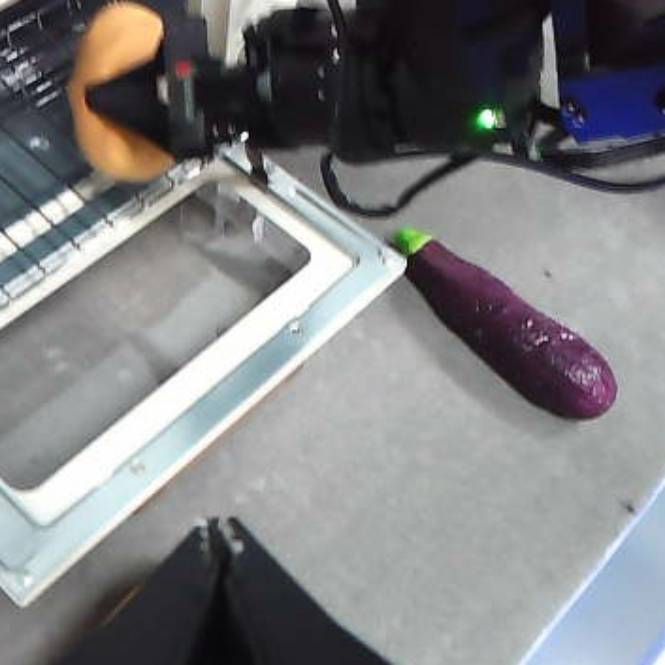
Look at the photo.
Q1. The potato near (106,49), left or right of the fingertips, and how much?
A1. 5.7 cm left

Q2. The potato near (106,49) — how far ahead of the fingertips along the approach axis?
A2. ~35.3 cm

